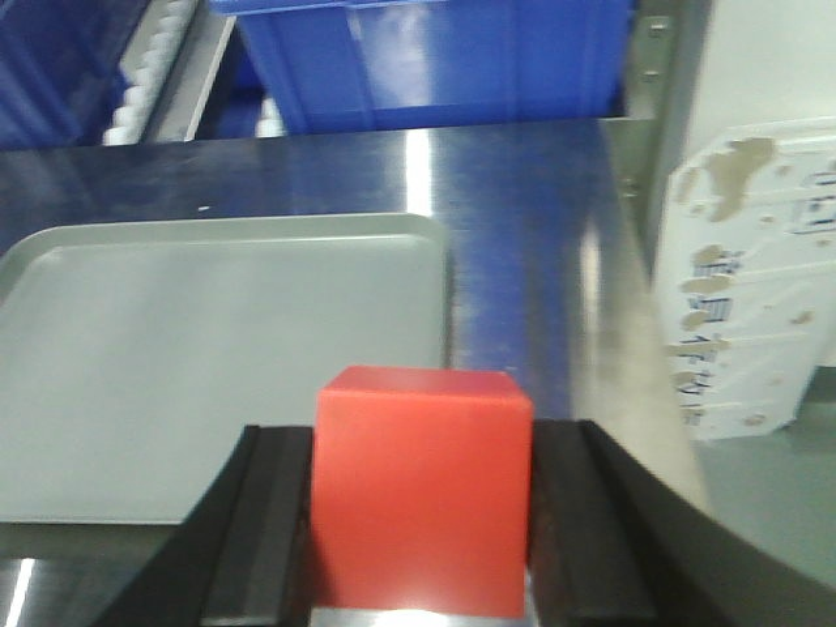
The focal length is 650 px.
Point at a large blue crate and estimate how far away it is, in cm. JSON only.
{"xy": [344, 64], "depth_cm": 56.2}
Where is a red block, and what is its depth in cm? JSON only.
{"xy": [422, 451], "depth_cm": 9.7}
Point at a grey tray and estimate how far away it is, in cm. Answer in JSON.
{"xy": [154, 336], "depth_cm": 44.5}
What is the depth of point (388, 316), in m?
0.433
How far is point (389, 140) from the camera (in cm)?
58.7
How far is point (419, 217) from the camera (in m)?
0.472
